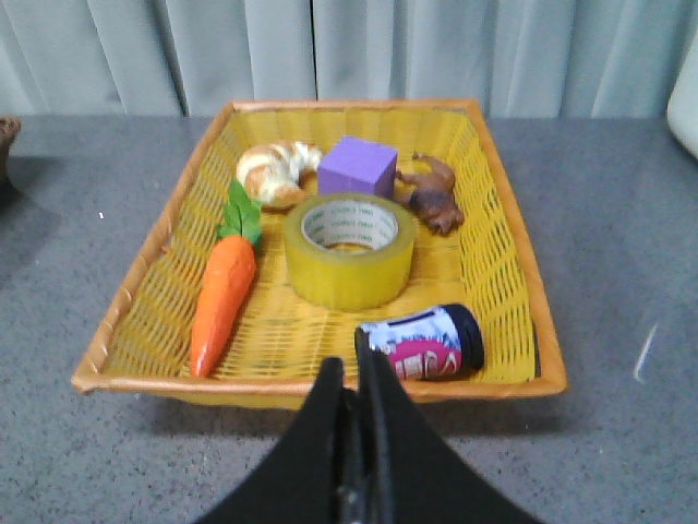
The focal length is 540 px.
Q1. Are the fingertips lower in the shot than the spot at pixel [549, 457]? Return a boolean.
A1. False

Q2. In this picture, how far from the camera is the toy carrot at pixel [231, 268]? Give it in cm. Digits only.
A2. 43.5

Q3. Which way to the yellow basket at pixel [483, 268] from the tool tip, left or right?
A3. right

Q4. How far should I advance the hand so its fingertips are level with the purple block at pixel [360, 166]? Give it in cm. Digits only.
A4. 40.1

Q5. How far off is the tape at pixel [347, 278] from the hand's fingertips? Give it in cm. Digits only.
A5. 29.9

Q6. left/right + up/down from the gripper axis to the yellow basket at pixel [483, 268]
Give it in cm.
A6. right: 10.8 / down: 9.8

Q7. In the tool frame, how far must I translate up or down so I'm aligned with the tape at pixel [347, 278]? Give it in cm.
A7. down: 9.6

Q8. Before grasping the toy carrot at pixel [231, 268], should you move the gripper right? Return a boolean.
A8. False

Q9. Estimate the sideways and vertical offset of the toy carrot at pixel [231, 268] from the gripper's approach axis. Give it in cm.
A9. left: 9.7 / down: 9.6

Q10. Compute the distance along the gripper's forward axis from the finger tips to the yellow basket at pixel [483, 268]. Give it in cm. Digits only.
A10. 31.1

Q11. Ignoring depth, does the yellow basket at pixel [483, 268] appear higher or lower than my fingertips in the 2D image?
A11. Higher

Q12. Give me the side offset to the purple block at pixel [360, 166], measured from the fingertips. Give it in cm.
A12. right: 0.8

